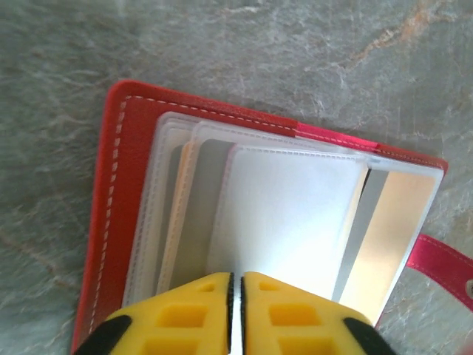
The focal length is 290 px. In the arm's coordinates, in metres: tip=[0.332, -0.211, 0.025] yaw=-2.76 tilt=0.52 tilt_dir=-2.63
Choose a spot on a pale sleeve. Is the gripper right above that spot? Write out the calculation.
Pale sleeve: pixel (288, 214)
Where the gripper would land: (218, 263)
Gap right in the picture: about 0.023 m
Gap up in the picture: about 0.018 m
Picture right, in the arm's axes = (cos(yaw), sin(yaw)) = (cos(-2.76), sin(-2.76)) = (-0.928, -0.372)
Picture up, in the arm's axes = (-sin(yaw), cos(yaw)) = (0.372, -0.928)
Move = gap right * picture right + gap up * picture up = 0.023 * (-0.928, -0.372) + 0.018 * (0.372, -0.928) = (-0.015, -0.025) m
Target = tip + move = (0.332, -0.211) + (-0.015, -0.025) = (0.317, -0.236) m
Distance to move = sqrt((-0.015)^2 + (-0.025)^2) = 0.029 m
Lined up (within 0.02 m)? 0.029 >= 0.02, so no
